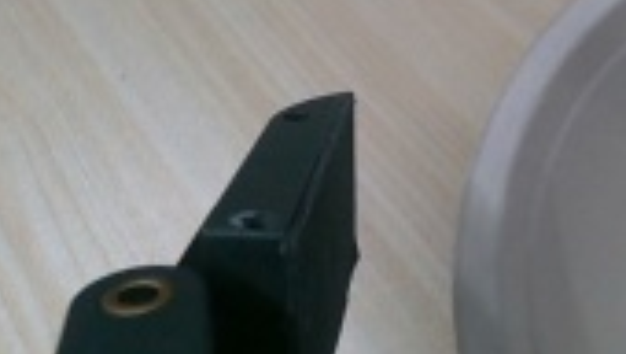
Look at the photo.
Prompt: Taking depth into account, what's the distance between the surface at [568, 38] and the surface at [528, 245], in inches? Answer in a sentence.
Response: The distance of the surface at [568, 38] from the surface at [528, 245] is about 1.4 inches.

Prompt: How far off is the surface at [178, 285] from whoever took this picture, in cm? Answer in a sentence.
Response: The surface at [178, 285] is at a depth of 7.2 centimeters.

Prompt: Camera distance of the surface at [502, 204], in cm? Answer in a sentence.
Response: Seen from the camera, the surface at [502, 204] lies at a depth of 12.2 centimeters.

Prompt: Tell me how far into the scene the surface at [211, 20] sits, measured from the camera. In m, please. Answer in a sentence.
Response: The distance from the camera to the surface at [211, 20] is 0.207 meters.

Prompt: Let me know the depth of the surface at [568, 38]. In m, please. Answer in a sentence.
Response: The camera is separated from the surface at [568, 38] by 0.128 meters.

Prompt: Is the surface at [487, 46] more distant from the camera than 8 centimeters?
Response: Yep.

